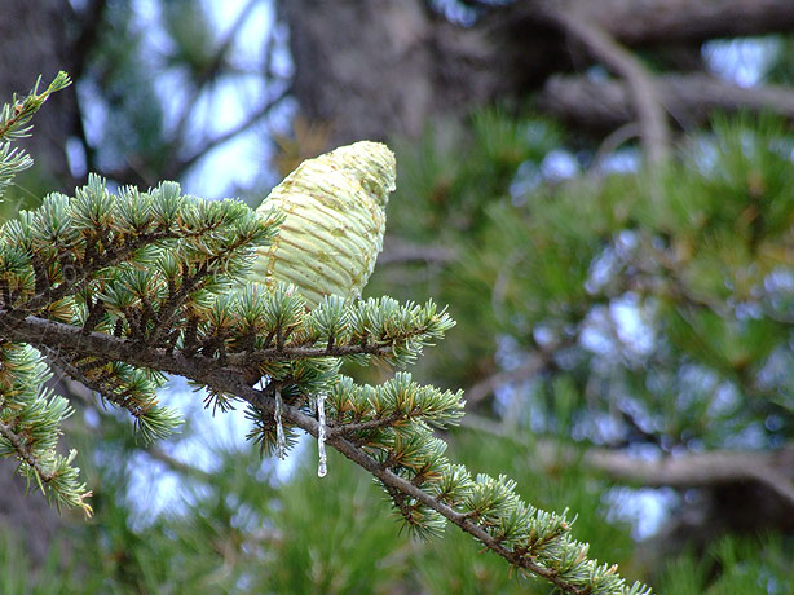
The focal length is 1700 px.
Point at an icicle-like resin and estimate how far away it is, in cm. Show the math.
Pixel: (322, 435)
Endpoints: (321, 395), (322, 476)
Apparent size = √((322 - 321)² + (476 - 395)²) = 81 px
Actual size ≈ 3.5 cm
Depth = focal length · actual size / apparent size = 1700 · 3.5 / 81 = 73.5 cm
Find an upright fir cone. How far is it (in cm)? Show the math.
Pixel: (329, 223)
Endpoints: (273, 289), (376, 142)
Apparent size = √((376 - 273)² + (289 - 142)²) = 179 px
Actual size ≈ 8.8 cm
Depth = focal length · actual size / apparent size = 1700 · 8.8 / 179 = 83.6 cm
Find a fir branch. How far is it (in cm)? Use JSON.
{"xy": [534, 551], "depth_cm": 74.0}
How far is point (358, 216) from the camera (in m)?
0.845
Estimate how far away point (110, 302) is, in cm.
72.7
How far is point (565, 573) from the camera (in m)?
0.741
